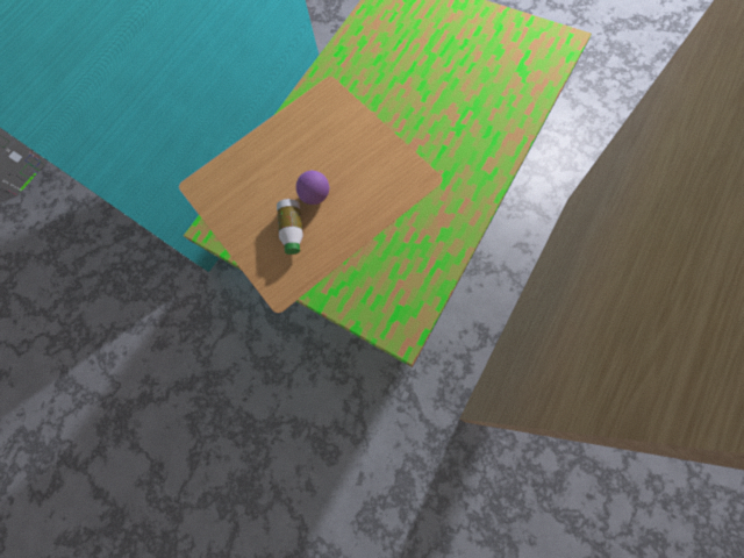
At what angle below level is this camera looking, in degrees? 71 degrees
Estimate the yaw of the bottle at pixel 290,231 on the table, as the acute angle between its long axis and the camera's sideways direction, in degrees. 81 degrees
